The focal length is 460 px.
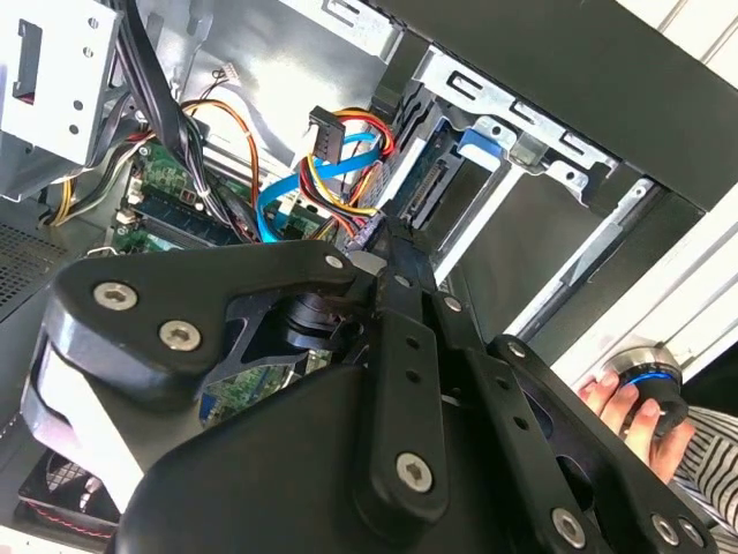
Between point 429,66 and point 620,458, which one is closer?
point 620,458

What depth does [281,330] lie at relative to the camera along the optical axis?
10.8 centimetres

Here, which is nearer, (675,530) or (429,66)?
(675,530)

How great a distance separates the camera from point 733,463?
0.617m

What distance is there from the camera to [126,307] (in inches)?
2.76

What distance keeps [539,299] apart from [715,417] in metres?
0.631

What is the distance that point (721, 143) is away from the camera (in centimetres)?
15.6

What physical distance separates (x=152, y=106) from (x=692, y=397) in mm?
773

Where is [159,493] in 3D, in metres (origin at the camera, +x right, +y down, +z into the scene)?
(-0.024, 0.025, 0.052)

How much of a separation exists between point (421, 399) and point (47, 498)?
1.204 feet

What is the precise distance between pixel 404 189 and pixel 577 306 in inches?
3.50

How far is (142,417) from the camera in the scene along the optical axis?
0.066m

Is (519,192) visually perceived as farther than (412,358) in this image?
Yes

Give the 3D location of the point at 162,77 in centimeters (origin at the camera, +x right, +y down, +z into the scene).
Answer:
(-9.0, -8.6, 19.8)

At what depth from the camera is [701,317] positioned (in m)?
0.409

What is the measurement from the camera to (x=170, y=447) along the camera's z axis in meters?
0.064

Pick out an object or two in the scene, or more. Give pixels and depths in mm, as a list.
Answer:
- blue-ringed knob [648, 382]: 408 mm

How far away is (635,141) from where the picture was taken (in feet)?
0.515
